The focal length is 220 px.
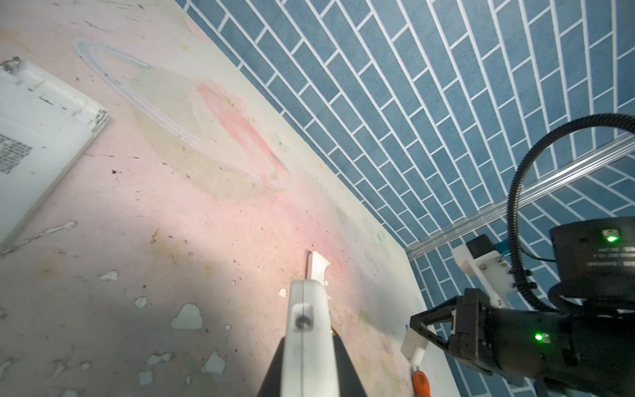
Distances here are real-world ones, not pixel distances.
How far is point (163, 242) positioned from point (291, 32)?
46.8 centimetres

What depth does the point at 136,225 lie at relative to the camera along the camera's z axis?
164mm

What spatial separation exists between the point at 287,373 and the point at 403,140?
621 millimetres

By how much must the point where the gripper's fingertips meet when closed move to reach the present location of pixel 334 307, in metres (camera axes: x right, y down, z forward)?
(0.036, 0.064, 0.207)

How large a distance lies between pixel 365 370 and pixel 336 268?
13.2cm

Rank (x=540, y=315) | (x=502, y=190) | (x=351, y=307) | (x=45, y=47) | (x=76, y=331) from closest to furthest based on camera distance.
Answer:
(x=76, y=331) < (x=45, y=47) < (x=540, y=315) < (x=351, y=307) < (x=502, y=190)

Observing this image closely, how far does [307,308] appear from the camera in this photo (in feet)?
0.287

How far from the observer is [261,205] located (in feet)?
0.948

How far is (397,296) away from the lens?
0.507 m

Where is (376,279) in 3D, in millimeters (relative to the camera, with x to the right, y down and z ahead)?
(140, 122, 461)

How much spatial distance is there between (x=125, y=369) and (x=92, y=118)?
0.549ft

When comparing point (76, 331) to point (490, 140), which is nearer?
point (76, 331)

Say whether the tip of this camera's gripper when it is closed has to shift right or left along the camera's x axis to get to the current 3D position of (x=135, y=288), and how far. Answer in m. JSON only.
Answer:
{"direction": "left", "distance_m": 0.112}

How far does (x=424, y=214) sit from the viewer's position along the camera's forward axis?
74.5 cm

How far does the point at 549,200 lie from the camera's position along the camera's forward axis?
62.8 centimetres

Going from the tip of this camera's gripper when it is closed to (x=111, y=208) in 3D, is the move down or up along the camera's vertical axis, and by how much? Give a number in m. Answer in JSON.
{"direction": "up", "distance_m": 0.057}

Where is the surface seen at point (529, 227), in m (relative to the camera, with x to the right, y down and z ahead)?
(0.627, 0.026, 0.630)

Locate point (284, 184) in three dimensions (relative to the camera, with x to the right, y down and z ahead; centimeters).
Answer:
(-4.0, -4.9, 36.5)

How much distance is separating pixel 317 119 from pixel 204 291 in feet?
1.591

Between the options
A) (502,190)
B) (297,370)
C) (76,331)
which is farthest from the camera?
(502,190)

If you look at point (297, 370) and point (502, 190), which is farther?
point (502, 190)

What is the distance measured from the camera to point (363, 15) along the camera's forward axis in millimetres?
431

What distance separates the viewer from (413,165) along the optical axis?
629mm

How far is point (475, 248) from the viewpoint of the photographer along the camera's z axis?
28.1 cm

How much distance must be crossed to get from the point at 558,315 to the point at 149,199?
364 mm

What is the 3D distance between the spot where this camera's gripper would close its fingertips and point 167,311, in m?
0.113

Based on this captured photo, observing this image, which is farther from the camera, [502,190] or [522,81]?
[502,190]
